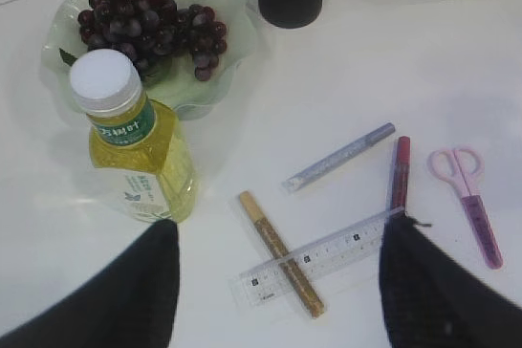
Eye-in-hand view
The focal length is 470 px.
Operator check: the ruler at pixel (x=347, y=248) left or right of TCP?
right

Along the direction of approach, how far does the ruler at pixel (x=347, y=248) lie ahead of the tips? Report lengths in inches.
10.5 inches

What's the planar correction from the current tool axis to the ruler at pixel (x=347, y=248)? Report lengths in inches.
right 2.6 inches / down 7.5 inches

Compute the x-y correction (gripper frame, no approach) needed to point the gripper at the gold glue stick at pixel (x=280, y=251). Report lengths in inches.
right 0.2 inches / down 7.5 inches

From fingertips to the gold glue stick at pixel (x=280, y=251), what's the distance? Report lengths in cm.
32.2 centimetres

